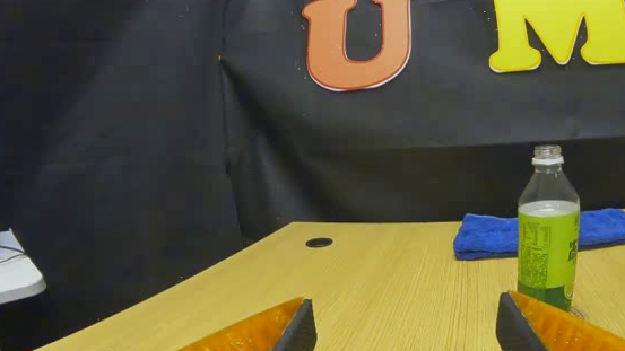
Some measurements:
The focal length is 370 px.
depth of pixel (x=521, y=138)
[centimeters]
58.3 cm.
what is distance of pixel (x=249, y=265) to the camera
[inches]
Maybe 22.0 in.
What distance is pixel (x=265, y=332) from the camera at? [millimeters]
I'd say 124 mm.
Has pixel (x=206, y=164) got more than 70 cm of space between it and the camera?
Yes.
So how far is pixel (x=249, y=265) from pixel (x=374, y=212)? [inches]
approx 12.6 in
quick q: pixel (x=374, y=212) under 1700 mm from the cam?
Yes.
